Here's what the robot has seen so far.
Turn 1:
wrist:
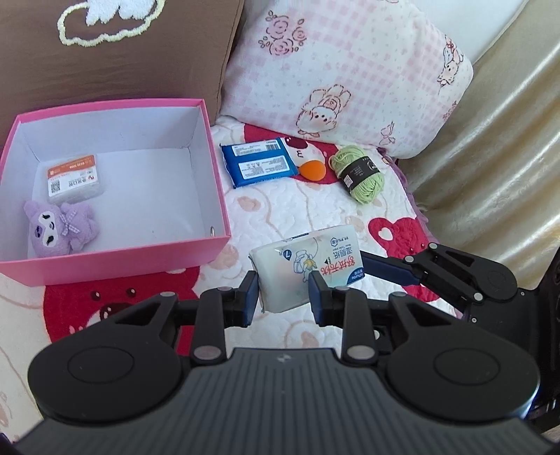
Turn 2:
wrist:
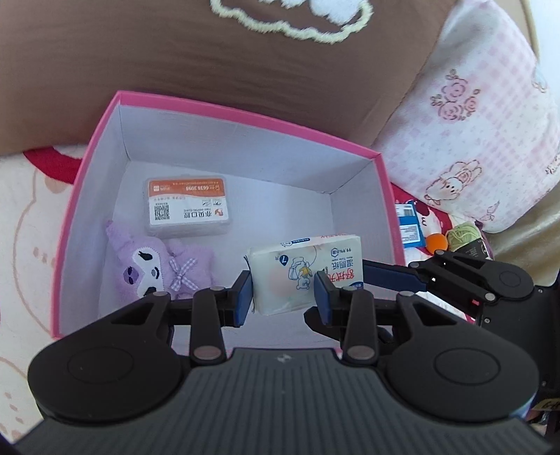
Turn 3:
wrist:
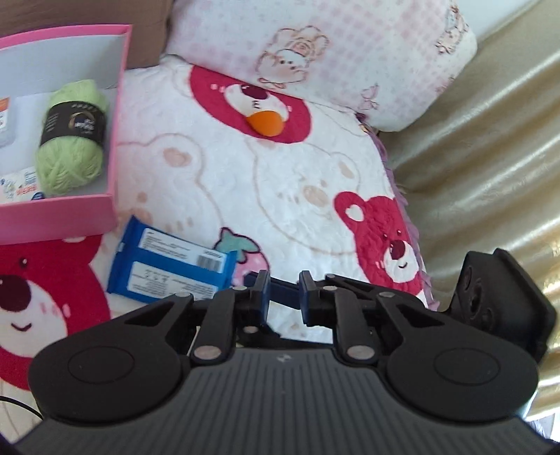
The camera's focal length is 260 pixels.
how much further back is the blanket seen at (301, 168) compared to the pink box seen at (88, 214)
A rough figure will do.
237mm

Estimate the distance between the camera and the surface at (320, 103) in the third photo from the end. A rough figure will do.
478mm

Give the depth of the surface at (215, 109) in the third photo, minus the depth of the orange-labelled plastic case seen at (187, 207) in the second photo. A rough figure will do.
106mm

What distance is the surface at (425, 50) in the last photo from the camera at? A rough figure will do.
394mm

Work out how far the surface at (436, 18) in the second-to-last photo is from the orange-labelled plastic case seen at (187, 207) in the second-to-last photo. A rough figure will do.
357mm

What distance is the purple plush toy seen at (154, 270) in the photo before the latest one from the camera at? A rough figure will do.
205mm

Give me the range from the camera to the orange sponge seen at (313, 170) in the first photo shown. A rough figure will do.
482mm

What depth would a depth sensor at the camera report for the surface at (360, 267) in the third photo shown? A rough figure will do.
390mm

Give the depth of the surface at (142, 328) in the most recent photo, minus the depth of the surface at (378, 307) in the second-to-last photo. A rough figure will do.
-30mm

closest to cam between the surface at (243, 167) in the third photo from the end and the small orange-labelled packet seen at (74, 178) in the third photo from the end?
the small orange-labelled packet seen at (74, 178) in the third photo from the end

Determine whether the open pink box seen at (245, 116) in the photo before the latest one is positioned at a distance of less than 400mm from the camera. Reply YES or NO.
YES

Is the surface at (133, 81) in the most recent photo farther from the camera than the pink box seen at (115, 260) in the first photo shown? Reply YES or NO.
YES

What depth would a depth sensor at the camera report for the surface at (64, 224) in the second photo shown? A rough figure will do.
129mm

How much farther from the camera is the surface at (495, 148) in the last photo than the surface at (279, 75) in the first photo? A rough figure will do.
146mm

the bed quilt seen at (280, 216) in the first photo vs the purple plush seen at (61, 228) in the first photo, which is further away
the bed quilt

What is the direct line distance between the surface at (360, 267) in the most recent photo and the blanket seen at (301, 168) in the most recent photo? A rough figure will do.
181mm

